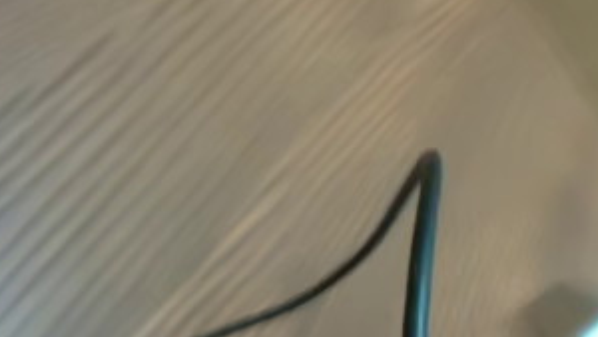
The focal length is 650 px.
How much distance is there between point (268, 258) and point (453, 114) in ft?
0.819

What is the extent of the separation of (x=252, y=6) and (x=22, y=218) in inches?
8.23

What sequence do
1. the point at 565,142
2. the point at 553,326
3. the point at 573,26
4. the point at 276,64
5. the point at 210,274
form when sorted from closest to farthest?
the point at 210,274 → the point at 276,64 → the point at 553,326 → the point at 565,142 → the point at 573,26

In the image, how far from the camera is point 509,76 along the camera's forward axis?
2.130 ft

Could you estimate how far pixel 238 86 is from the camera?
1.390ft

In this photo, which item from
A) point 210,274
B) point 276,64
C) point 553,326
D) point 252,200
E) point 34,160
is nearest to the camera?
point 34,160

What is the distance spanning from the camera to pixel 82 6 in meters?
0.374

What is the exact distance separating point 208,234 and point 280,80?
0.410 ft

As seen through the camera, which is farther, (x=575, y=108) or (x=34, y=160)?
(x=575, y=108)

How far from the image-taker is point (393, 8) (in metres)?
0.556

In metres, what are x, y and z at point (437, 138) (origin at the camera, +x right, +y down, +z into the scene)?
(0.117, -0.025, 0.538)

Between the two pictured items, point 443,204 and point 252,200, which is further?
point 443,204

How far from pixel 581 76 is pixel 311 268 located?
1.713 feet

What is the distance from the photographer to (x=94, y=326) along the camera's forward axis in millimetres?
324

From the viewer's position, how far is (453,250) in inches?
19.90

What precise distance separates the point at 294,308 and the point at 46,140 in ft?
0.532

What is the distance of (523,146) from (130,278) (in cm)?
42.4

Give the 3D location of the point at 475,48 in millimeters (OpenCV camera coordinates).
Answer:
(173, -118, 622)

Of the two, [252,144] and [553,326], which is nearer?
[252,144]

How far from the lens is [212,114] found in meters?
0.404

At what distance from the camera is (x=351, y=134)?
1.556ft

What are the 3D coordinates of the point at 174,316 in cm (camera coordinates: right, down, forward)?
(-6.3, 7.6, 34.9)

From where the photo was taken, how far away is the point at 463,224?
0.523 meters
